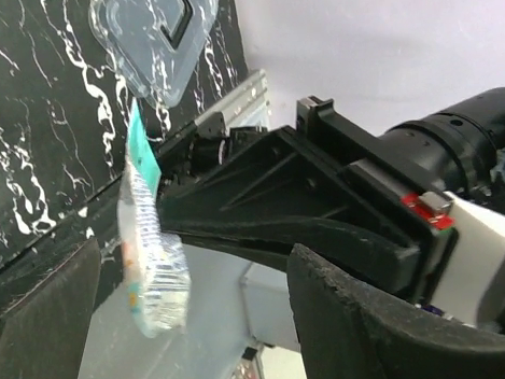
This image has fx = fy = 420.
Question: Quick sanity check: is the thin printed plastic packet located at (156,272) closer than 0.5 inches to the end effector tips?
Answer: No

